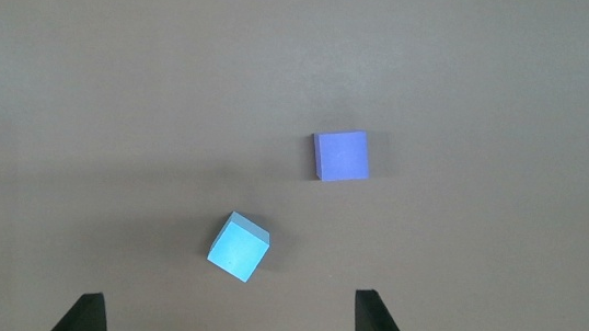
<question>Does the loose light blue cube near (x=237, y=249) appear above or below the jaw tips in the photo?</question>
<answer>The loose light blue cube near (x=237, y=249) appears above the jaw tips in the photo.</answer>
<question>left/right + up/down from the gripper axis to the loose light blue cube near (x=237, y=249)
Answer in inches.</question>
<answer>The gripper should go 0.5 in left and 4.7 in down.</answer>
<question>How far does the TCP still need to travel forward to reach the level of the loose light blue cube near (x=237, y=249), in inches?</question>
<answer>Close to 14.5 in.</answer>
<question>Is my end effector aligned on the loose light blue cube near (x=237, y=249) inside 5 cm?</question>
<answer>Nope</answer>
